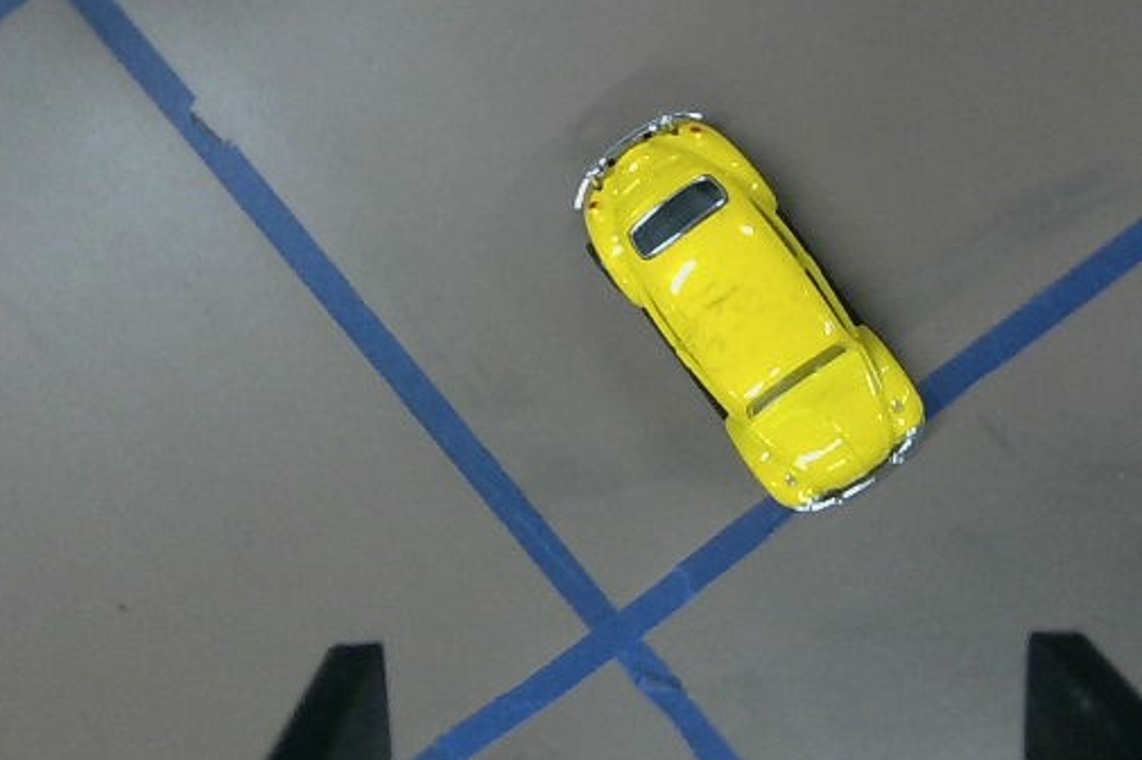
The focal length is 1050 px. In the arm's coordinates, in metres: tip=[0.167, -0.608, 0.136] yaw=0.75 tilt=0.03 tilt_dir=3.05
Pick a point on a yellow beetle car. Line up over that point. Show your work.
Yellow beetle car: at (822, 408)
Spot straight below the gripper: (676, 453)
Offset right in the image ≈ 0.038 m
Offset up in the image ≈ 0.018 m
Image right, in the arm's axes = (cos(yaw), sin(yaw)) = (cos(0.75), sin(0.75)) = (0.732, 0.682)
Image up, in the arm's axes = (-sin(yaw), cos(yaw)) = (-0.682, 0.732)
Move = offset right · image right + offset up · image up = 0.038 · (0.732, 0.682) + 0.018 · (-0.682, 0.732) = (0.016, 0.039) m
New position = tip + move = (0.167, -0.608) + (0.016, 0.039) = (0.183, -0.569) m
Distance to move = √(0.016² + 0.039²) = 0.042 m
Already lined up (within 0.02 m)? 0.042 ≥ 0.02, so no
